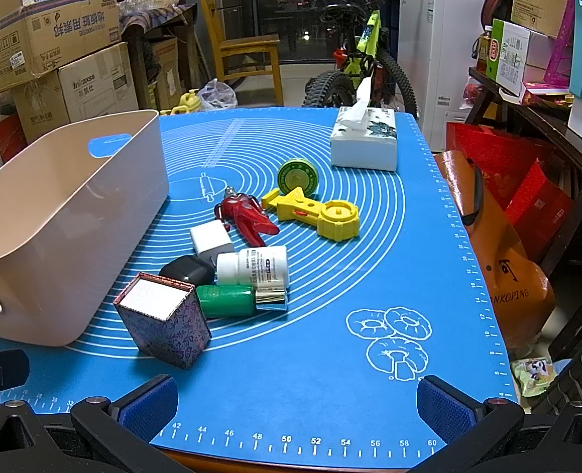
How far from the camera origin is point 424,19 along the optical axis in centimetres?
133.2

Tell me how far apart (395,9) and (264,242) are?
198.0 cm

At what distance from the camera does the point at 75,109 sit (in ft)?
3.184

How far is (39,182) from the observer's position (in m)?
0.430

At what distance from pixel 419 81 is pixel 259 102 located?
103.3cm

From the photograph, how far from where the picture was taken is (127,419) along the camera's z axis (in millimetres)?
90

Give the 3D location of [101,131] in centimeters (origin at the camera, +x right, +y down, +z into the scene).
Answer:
(-25.3, -14.9, 44.9)

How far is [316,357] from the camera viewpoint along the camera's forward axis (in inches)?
10.57

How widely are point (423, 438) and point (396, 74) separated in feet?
4.817

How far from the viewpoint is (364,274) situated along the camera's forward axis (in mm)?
337

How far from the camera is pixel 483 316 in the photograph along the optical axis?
29.0cm

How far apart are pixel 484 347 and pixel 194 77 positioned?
2027 mm

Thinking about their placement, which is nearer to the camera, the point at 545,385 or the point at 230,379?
the point at 230,379

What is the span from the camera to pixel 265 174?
503 mm

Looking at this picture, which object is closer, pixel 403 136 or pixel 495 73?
pixel 403 136

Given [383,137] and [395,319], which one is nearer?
[395,319]

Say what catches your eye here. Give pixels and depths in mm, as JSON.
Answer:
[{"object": "tissue box", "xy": [363, 141], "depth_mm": 479}, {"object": "purple patterned box", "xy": [163, 319], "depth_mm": 233}, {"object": "green tin", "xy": [299, 175], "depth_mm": 431}, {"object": "bicycle", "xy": [356, 55], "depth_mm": 1034}, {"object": "empty beige bin", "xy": [54, 220], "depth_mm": 242}, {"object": "green bottle", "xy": [234, 300], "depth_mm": 295}]

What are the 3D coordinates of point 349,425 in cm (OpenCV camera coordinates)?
(3.8, 12.3, 22.2)
